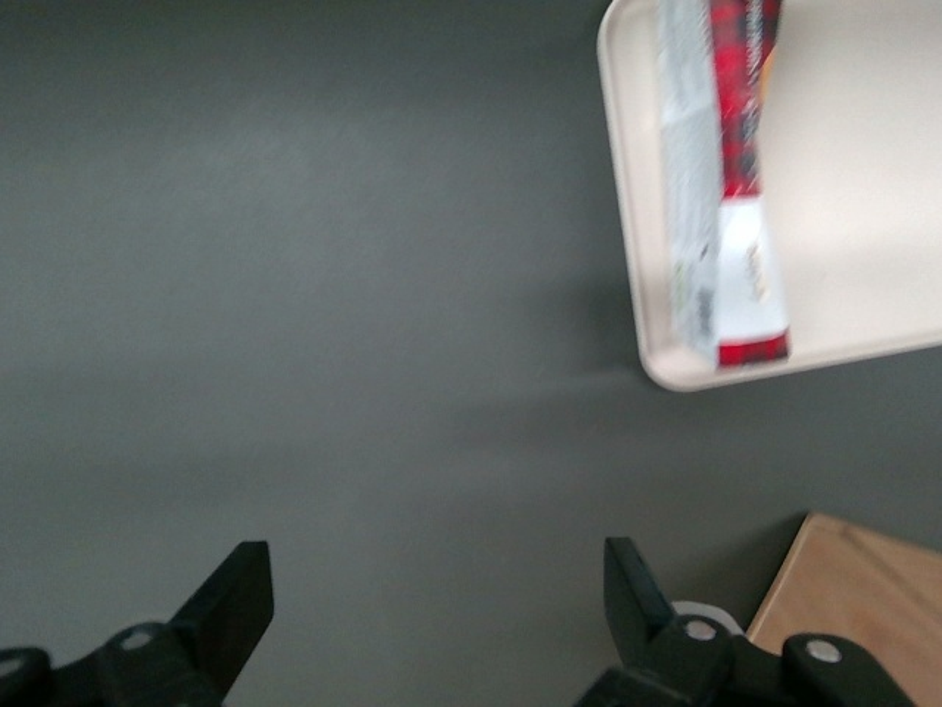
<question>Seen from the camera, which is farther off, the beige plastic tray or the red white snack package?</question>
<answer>the beige plastic tray</answer>
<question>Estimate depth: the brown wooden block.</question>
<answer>roughly 36.9cm</answer>
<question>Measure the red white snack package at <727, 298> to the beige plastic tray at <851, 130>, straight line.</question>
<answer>roughly 17.2cm</answer>
